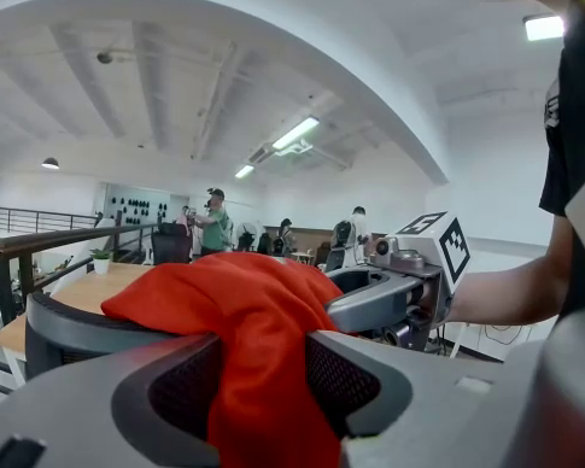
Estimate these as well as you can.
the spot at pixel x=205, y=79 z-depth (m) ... 2.4
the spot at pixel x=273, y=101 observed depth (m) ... 3.0
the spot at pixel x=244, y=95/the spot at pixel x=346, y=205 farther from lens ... spot at pixel x=346, y=205
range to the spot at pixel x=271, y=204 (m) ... 6.2
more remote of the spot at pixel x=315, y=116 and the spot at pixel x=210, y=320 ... spot at pixel x=315, y=116
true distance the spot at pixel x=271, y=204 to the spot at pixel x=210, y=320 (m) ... 6.2
